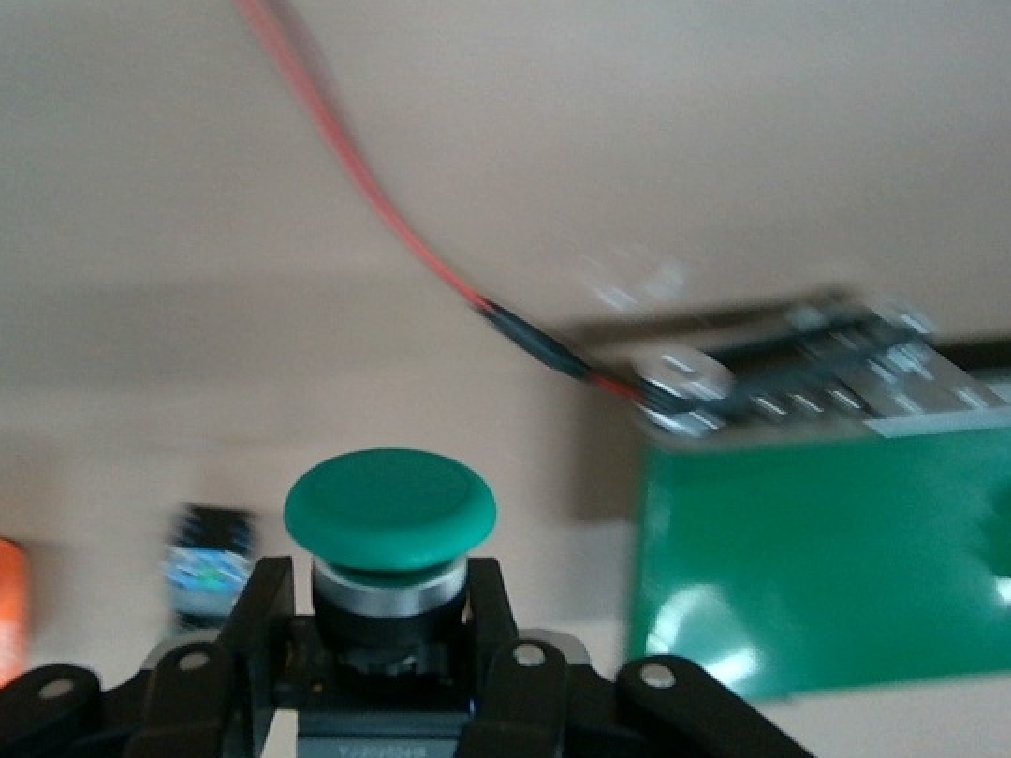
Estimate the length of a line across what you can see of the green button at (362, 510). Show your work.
Physical size ≈ 3.9 cm
Edges: (285, 510), (495, 510)
Size in the image = 495 - 285 = 210 px
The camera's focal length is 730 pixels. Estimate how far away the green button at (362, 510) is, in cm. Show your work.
Depth = focal length × physical size / size in the image = 730 × 3.9 / 210 = 13.6 cm
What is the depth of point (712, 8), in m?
0.25
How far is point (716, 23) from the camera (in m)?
0.25
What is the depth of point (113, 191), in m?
0.27
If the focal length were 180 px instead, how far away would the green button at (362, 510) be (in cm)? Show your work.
Depth = focal length × physical size / size in the image = 180 × 3.9 / 210 = 3.3 cm
